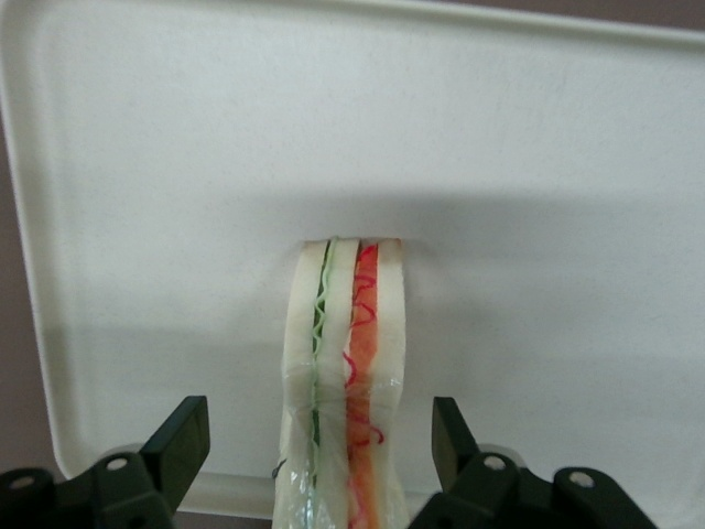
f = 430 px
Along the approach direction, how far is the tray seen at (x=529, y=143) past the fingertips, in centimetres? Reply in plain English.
Ignoring sideways offset, the tray seen at (x=529, y=143) is ahead of the fingertips along the gripper's axis by 4.4 centimetres.
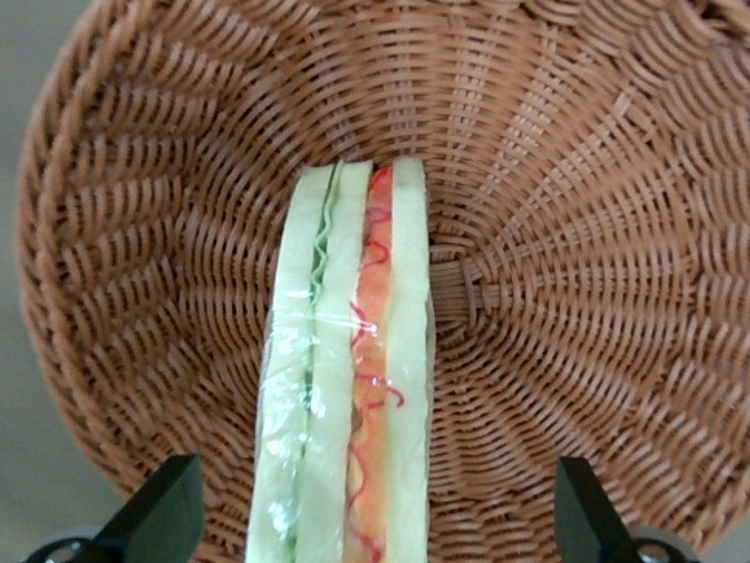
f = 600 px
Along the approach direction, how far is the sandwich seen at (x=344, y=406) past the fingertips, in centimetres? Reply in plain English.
Ignoring sideways offset, the sandwich seen at (x=344, y=406) is ahead of the fingertips along the gripper's axis by 1.2 centimetres.
